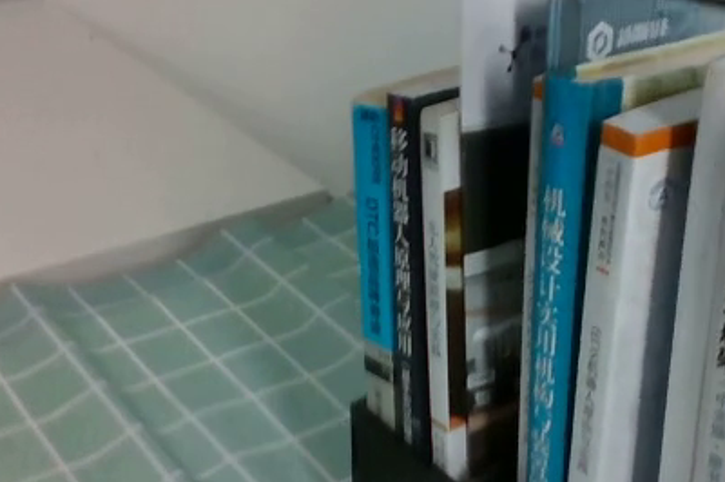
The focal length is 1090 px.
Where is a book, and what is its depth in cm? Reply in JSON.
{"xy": [647, 144], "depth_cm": 33.8}
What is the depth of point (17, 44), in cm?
113.4
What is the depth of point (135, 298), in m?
0.758
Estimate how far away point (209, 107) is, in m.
1.030
